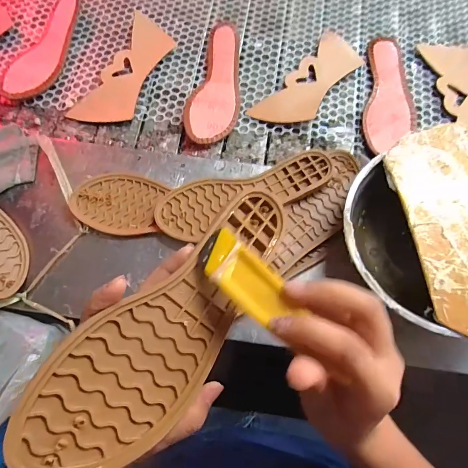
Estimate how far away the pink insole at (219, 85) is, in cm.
51.3
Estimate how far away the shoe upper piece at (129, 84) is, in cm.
52.9
